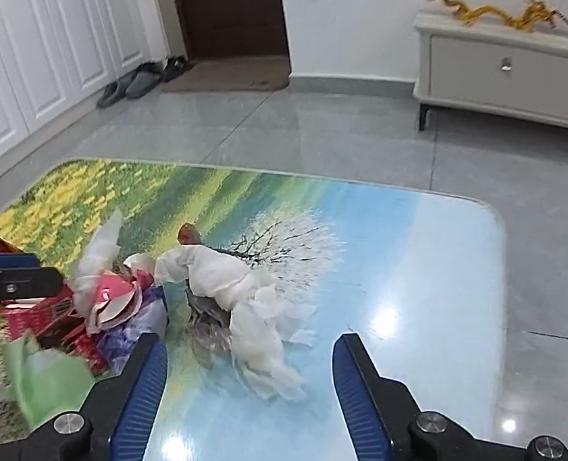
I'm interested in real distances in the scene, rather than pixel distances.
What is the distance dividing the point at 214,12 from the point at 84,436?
275.9 centimetres

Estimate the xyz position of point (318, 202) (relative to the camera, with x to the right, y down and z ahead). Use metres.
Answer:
(0.033, -0.027, 0.394)

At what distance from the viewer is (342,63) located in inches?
68.95

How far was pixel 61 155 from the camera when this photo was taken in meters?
1.736

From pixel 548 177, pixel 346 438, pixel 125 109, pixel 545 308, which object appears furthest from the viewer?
pixel 125 109

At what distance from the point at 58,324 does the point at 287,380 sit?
0.186 m

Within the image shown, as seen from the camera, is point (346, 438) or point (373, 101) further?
point (373, 101)

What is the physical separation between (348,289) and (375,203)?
0.360ft

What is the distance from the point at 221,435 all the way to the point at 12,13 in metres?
2.115

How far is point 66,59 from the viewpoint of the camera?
1874 mm

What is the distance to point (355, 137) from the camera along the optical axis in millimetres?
1499

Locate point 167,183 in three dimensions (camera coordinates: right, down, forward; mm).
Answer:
(-132, -53, 458)

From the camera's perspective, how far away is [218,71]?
235.0cm

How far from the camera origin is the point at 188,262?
0.284 metres

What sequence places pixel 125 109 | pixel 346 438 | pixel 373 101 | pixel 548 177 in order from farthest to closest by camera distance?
1. pixel 125 109
2. pixel 373 101
3. pixel 548 177
4. pixel 346 438

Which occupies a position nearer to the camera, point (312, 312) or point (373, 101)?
point (312, 312)

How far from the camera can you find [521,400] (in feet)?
2.138

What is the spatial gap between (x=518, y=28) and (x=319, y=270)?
1.475 meters

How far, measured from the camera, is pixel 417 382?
0.238 m

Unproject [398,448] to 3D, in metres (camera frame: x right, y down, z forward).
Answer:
(0.023, 0.042, 0.071)

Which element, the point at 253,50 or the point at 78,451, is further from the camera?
the point at 253,50

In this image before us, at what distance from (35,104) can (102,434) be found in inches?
85.90

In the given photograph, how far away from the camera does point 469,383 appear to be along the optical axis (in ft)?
0.759
